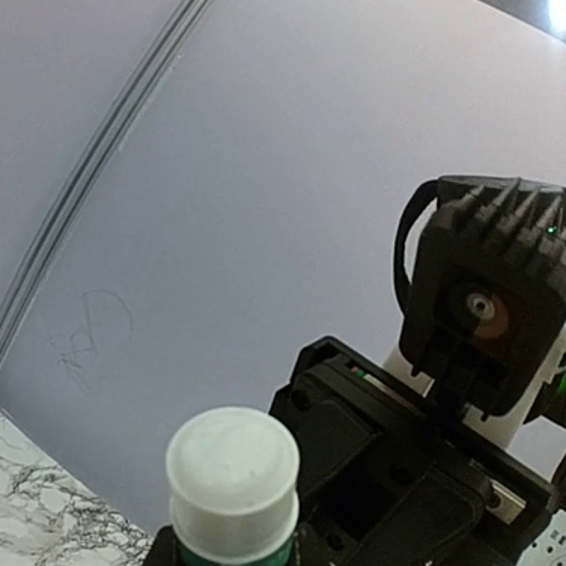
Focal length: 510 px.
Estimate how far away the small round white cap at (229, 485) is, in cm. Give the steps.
True size ≈ 1.6 cm
Edges: (170, 485), (294, 485)
Size in the image = 294 - 170 = 124 px
Depth = focal length · true size / size in the image = 510 · 1.6 / 124 = 6.6 cm
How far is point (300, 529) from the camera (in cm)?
8.6
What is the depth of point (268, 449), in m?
0.06
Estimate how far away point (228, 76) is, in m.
0.74
